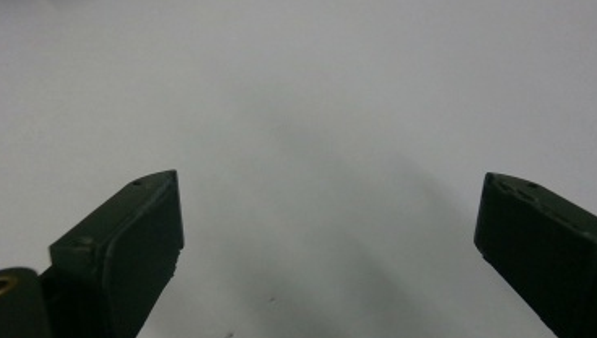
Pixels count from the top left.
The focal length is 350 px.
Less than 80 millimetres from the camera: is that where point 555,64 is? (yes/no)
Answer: no
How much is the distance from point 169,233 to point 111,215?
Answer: about 18 millimetres
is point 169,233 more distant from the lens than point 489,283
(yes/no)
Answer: no
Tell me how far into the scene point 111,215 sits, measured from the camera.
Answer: about 69 millimetres
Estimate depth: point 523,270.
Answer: about 81 millimetres
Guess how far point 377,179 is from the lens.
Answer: about 144 millimetres
